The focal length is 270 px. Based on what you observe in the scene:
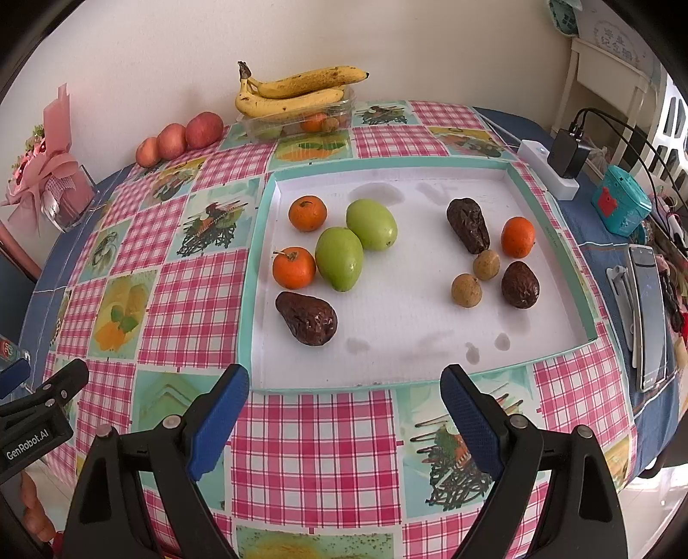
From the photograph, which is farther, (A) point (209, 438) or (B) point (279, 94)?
(B) point (279, 94)

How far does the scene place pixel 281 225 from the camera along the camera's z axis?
0.869 ft

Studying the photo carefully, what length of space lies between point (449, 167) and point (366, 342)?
0.23m

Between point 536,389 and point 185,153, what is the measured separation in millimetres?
670

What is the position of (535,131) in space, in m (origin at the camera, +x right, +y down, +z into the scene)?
(0.417, -0.356, 0.372)

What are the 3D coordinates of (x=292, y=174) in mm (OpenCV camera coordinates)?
(-57, -138, 275)

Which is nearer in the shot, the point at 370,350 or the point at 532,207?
the point at 370,350

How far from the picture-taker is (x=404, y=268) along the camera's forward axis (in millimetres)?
226

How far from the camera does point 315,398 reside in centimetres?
18.4

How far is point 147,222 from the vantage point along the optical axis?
31.5 centimetres

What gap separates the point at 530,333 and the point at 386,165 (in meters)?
0.23

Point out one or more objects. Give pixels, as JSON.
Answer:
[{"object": "clear box", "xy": [344, 108]}]

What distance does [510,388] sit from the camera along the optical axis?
0.17m

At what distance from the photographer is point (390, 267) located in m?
0.23

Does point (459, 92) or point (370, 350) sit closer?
point (370, 350)

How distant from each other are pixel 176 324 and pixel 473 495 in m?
0.30

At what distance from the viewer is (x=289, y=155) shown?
331 mm

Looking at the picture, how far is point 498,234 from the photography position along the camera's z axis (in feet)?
0.77
